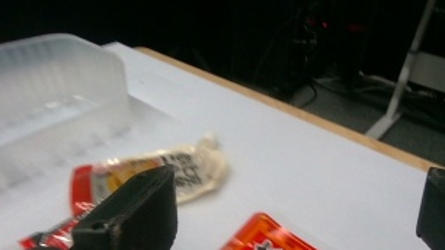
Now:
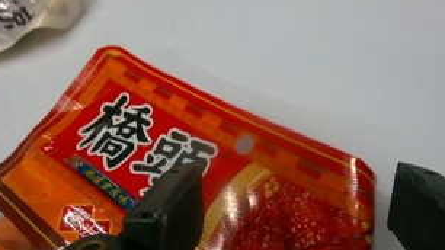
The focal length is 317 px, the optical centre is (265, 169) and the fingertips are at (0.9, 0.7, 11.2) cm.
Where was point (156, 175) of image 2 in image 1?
out of view
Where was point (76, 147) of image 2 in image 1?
out of view
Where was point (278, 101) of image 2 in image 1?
out of view
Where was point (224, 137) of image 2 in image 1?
out of view
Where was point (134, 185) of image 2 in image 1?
out of view
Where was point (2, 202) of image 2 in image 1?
out of view
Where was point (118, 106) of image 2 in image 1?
[265, 247]
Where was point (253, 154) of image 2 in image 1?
out of view
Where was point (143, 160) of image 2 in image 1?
out of view
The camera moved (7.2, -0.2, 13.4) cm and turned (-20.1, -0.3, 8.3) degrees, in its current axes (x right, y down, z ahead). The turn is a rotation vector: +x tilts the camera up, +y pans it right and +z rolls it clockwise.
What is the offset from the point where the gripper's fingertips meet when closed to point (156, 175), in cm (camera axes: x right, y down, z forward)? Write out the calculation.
Match in image 1: out of view, so can't triangulate
Depth by eye ≈ 12.9 cm
Right of the camera = (x - centre x) * depth / focal length = (156 - 265) * 12.9 / 317 = -4.4 cm
Down from the camera = (y - centre y) * depth / focal length = (175 - 169) * 12.9 / 317 = 0.2 cm
From the fingertips = (right, down, depth) - fingertips = (-4.4, 0.2, 12.9) - (0.9, 0.7, 11.2) = (-5.3, -0.5, 1.7) cm
Would closing now pinch that exact spot? no
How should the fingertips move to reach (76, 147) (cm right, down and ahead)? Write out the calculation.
Match in image 1: out of view, so can't triangulate
Depth by eye ≈ 13.8 cm
Right of the camera = (x - centre x) * depth / focal length = (76 - 265) * 13.8 / 317 = -8.2 cm
Down from the camera = (y - centre y) * depth / focal length = (147 - 169) * 13.8 / 317 = -1.0 cm
From the fingertips = (right, down, depth) - fingertips = (-8.2, -1.0, 13.8) - (0.9, 0.7, 11.2) = (-9.1, -1.7, 2.6) cm
Would closing now pinch that exact spot? no
